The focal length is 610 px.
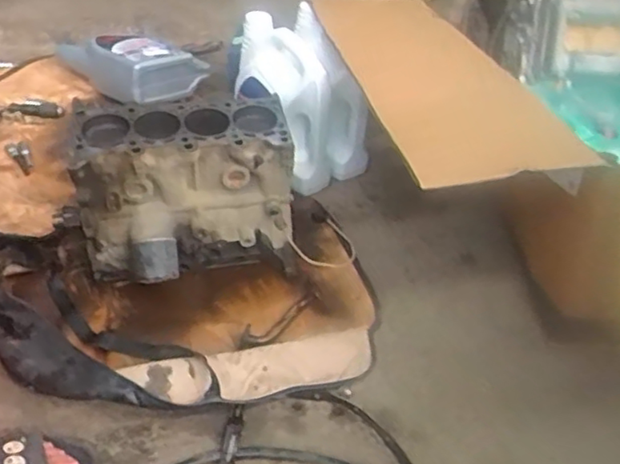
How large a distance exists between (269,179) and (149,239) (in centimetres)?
20.7

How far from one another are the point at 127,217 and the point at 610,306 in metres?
0.749

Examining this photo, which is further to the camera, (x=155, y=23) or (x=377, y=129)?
(x=155, y=23)

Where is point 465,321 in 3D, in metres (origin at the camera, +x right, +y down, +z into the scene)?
(0.257, 0.148, 1.012)

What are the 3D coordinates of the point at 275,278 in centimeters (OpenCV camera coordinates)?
(-5.7, 7.7, 100.6)

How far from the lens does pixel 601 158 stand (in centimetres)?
72.1

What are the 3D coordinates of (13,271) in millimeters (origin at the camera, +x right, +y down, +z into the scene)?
(-456, 61, 941)

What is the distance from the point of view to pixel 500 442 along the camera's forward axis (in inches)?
33.03

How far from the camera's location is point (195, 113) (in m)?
0.960

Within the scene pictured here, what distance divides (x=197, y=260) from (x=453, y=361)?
447mm

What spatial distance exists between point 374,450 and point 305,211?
18.56 inches

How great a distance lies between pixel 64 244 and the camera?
3.398 feet

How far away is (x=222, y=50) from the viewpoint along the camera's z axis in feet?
5.348

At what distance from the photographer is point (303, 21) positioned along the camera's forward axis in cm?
117.5

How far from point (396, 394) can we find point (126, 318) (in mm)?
422

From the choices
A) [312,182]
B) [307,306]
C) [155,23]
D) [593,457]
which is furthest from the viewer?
[155,23]

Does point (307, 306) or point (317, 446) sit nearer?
point (317, 446)

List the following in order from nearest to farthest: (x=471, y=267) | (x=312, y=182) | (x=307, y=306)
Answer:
(x=307, y=306)
(x=471, y=267)
(x=312, y=182)

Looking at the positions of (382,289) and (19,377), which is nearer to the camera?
(19,377)

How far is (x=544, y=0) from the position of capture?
109.6cm

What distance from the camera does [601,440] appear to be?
817 mm

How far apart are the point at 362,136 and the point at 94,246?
56.6 centimetres

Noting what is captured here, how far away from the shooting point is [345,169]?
1209 millimetres
